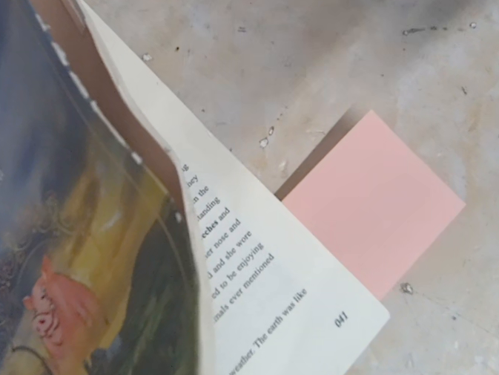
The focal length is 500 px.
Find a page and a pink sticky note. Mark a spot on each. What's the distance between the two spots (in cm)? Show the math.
Page: pixel (296, 315), depth: about 18.6 cm
Pink sticky note: pixel (370, 201), depth: about 19.7 cm
Offset in the image plane: about 5.0 cm
Depth offset = 19.7 - 18.6 = 1.1 cm
Total distance = sqrt(offset in the image plane^2 + depth offset^2) = sqrt(5.0^2 + 1.1^2) = 5.1 cm
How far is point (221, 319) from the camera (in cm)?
18.4
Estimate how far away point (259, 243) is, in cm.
19.2
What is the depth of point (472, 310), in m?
0.187
